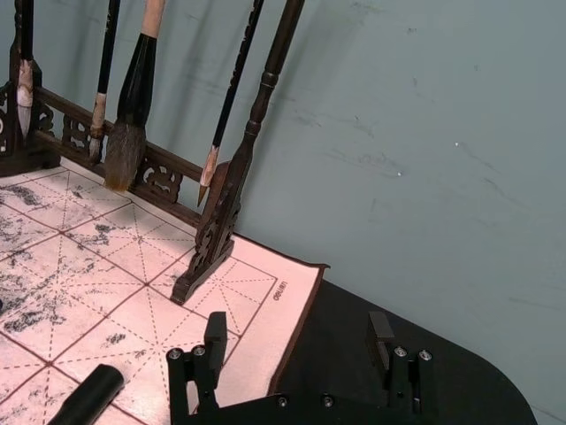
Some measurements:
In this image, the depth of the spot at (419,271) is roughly 0.396 m.
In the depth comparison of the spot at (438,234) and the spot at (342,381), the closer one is the spot at (342,381).
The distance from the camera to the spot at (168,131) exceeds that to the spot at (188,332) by 0.143 m.
